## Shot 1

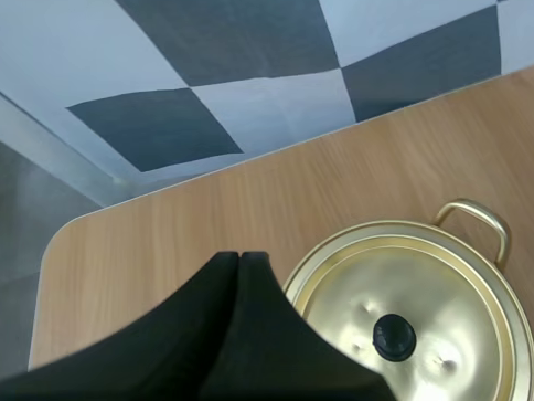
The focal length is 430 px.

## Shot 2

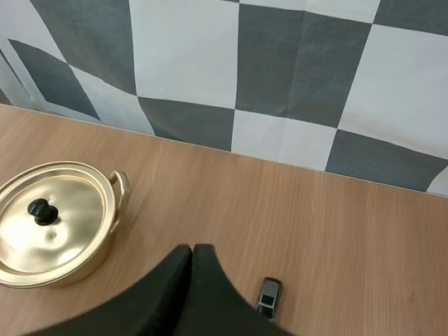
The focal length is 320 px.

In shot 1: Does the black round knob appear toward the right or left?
right
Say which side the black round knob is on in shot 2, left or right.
left
